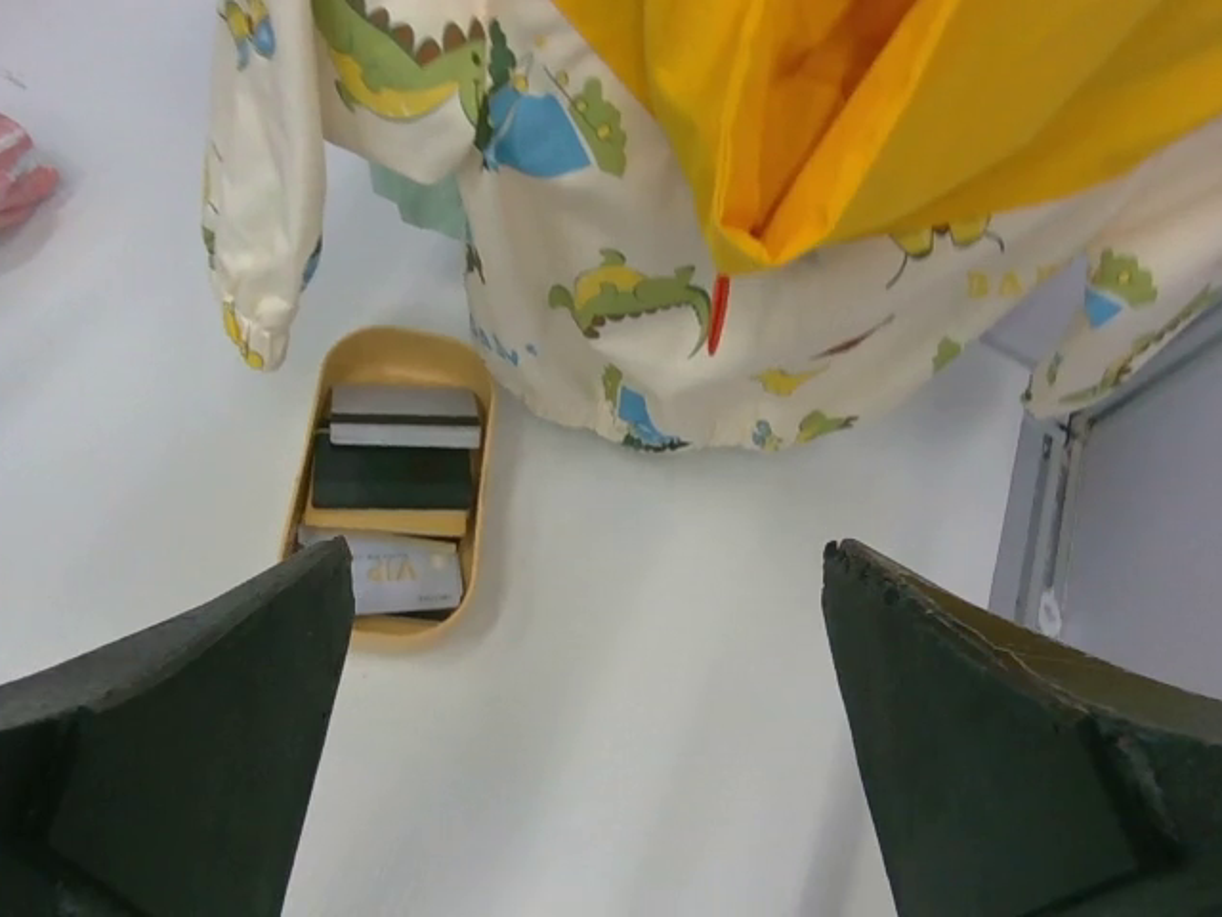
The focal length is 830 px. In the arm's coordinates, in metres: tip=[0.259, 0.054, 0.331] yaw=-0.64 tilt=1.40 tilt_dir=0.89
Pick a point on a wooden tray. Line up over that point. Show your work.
Wooden tray: pixel (380, 354)
Going straight down, the gripper lands at: (443, 792)
Offset right in the image ≈ -0.062 m
Offset up in the image ≈ 0.248 m
Image right, in the arm's axes = (cos(yaw), sin(yaw)) = (cos(-0.64), sin(-0.64)) = (0.802, -0.597)
Image up, in the arm's axes = (-sin(yaw), cos(yaw)) = (0.597, 0.802)
Move = offset right * image right + offset up * image up = -0.062 * (0.802, -0.597) + 0.248 * (0.597, 0.802) = (0.098, 0.236) m
Goal = tip + move = (0.259, 0.054) + (0.098, 0.236) = (0.357, 0.290) m
Length of the move = sqrt(0.098^2 + 0.236^2) = 0.256 m
Lined up before moving (within 0.02 m)? 0.256 >= 0.02, so no
